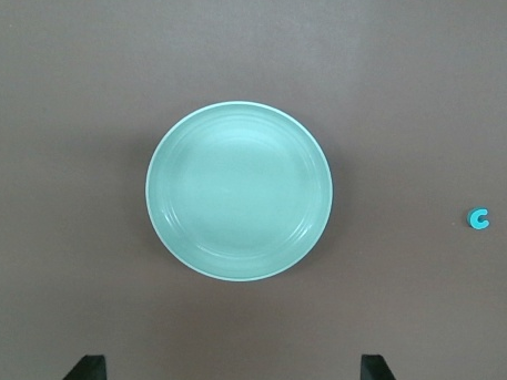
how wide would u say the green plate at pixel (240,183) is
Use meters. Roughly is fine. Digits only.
0.20

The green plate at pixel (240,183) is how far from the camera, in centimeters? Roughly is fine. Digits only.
47

